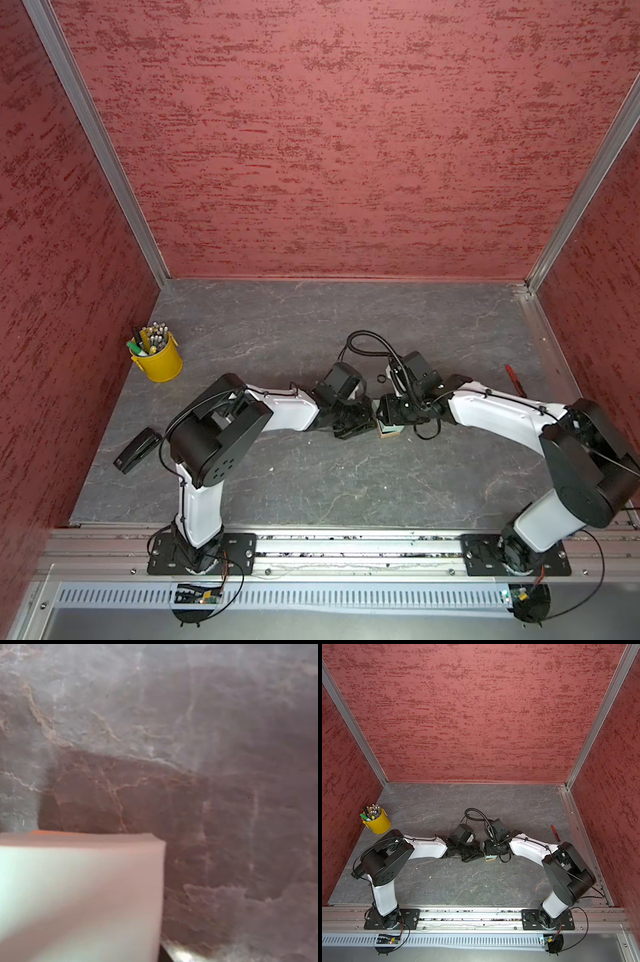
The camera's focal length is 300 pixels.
> the depth at the spot at (x=215, y=896)?
A) 5.6 cm
B) 2.7 cm
C) 11.9 cm
D) 1.3 cm
C)
> For this image, is the spot at (x=134, y=793) less than 30 cm away from the camera?
A) Yes
B) No
A)
> From where the camera is, is the mint-green box near (x=72, y=884) the more distant one compared to the spot at (x=162, y=647)?
A) Yes
B) No
B)
> What's the z-distance of the spot at (x=168, y=762) from the camera?
A) 18.2 cm
B) 11.3 cm
B)
